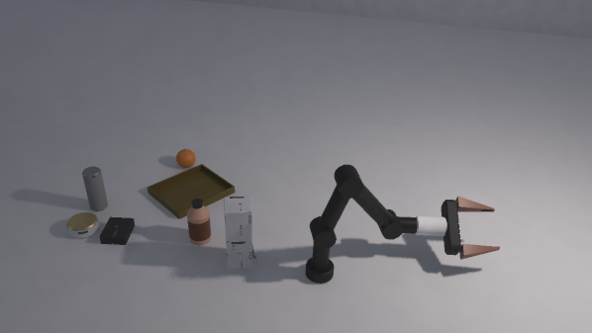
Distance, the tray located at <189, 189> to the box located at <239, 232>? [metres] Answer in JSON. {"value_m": 0.43}
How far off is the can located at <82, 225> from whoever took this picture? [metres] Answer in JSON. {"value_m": 1.44}
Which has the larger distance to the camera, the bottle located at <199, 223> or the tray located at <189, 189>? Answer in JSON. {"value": "tray"}
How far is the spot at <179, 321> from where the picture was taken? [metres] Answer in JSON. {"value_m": 1.22}
